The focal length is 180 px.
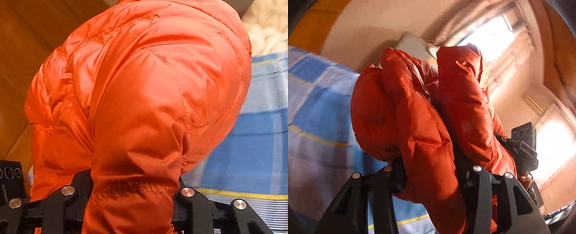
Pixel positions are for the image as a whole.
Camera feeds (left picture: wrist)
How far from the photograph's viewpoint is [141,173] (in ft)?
0.221

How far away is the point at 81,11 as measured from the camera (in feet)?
3.988

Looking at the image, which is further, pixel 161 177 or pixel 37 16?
pixel 37 16

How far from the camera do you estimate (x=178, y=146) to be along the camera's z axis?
0.248ft

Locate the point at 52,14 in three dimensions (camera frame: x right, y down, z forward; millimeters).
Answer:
(-678, -786, 1050)

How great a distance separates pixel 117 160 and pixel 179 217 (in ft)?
0.122

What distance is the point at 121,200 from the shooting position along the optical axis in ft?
0.214

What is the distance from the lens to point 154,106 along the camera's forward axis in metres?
0.073

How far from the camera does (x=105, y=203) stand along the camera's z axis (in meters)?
0.066

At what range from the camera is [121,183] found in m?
0.068

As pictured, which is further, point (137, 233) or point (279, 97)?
point (279, 97)

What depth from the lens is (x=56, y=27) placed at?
3.535 ft

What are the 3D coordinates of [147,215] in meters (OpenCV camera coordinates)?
(0.002, 0.039, 0.063)

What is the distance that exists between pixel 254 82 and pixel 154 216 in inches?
13.41

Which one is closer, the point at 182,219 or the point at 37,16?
the point at 182,219

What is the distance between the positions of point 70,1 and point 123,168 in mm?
1574

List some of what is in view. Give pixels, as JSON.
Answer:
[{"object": "crumpled beige blanket", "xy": [283, 20]}]
